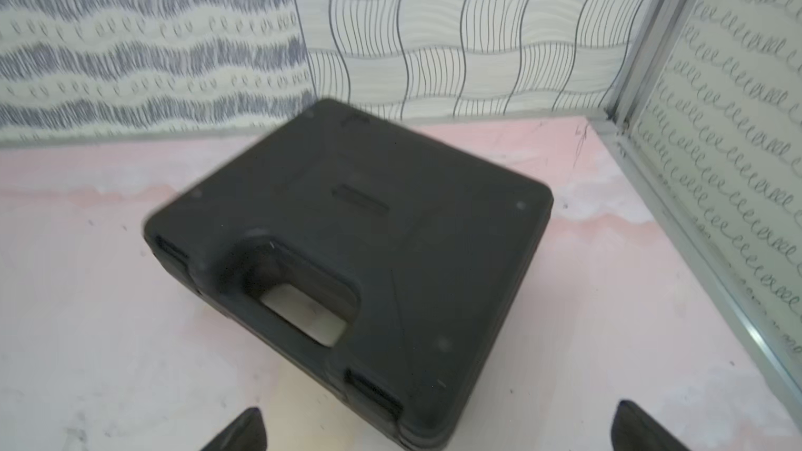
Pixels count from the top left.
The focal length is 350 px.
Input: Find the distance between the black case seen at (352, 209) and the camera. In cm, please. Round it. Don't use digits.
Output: Twenty-four centimetres
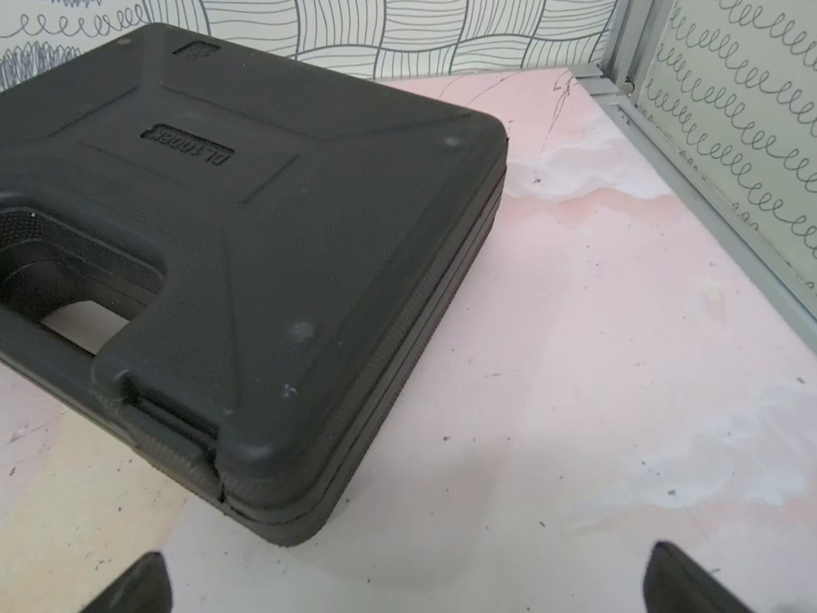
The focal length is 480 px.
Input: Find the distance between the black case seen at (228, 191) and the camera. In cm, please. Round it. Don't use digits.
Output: Eighteen centimetres
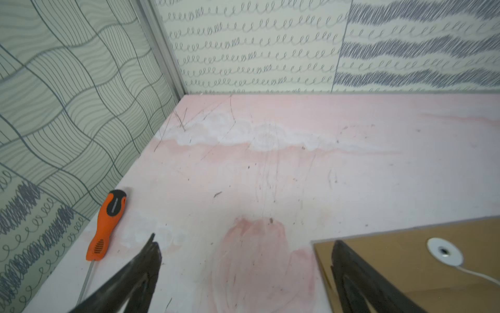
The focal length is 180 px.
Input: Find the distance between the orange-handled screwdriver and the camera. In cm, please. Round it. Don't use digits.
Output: Twenty-four centimetres
